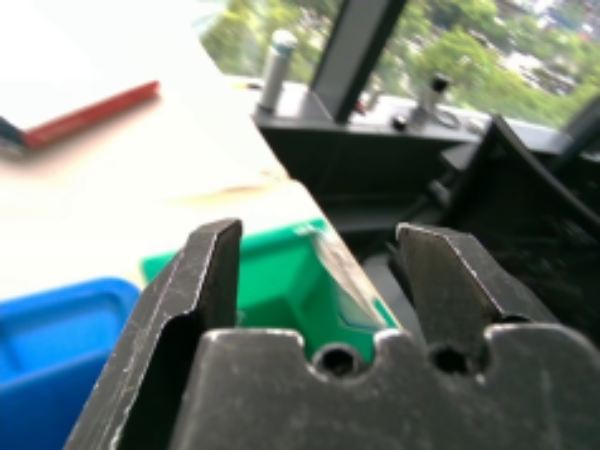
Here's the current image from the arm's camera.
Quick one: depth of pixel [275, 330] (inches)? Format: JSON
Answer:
{"answer_in": 2.4}
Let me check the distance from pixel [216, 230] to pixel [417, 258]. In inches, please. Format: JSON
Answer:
{"answer_in": 2.0}
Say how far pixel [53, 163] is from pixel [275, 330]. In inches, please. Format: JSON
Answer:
{"answer_in": 12.7}
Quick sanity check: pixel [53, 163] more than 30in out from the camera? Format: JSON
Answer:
{"answer": false}
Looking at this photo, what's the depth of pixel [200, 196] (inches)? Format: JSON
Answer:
{"answer_in": 13.3}
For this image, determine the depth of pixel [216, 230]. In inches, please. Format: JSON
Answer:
{"answer_in": 3.2}
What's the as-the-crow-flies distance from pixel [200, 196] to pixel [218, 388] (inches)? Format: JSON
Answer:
{"answer_in": 11.9}
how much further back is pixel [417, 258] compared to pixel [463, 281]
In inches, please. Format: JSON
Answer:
{"answer_in": 0.9}
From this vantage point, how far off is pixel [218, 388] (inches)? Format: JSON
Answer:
{"answer_in": 2.0}
